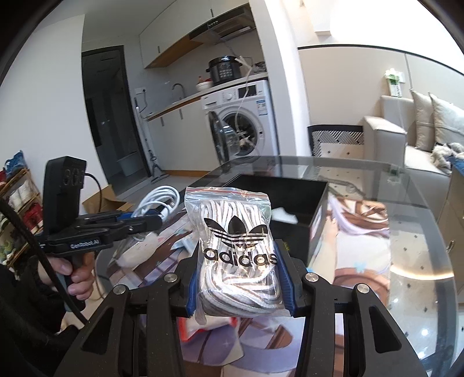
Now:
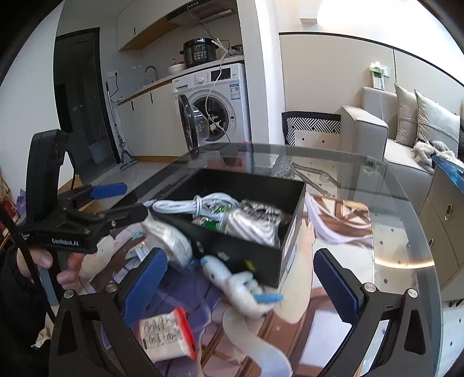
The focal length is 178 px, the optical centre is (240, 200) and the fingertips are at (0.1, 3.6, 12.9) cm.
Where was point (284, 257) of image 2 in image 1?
[311, 241]
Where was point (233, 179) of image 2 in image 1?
[264, 185]
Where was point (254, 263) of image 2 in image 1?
[289, 245]
